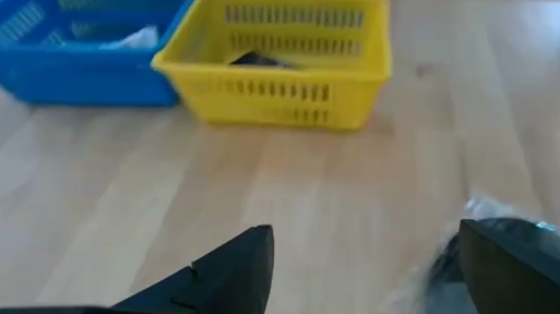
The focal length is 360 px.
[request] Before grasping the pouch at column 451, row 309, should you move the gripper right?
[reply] Yep.
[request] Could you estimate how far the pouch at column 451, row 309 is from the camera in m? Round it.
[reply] Approximately 0.18 meters.
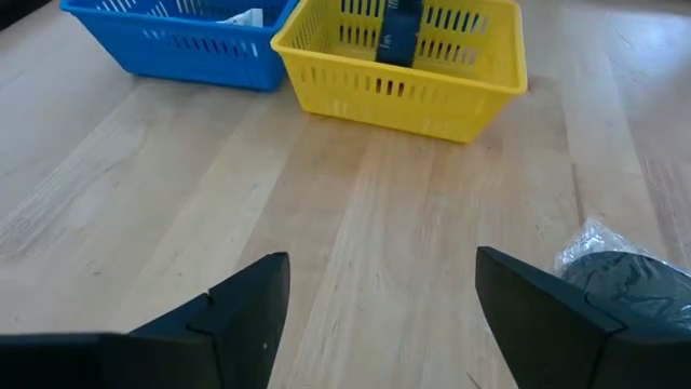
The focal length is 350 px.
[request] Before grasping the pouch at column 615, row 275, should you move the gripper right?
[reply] Yep.
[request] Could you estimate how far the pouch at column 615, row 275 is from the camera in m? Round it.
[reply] Approximately 0.18 meters.
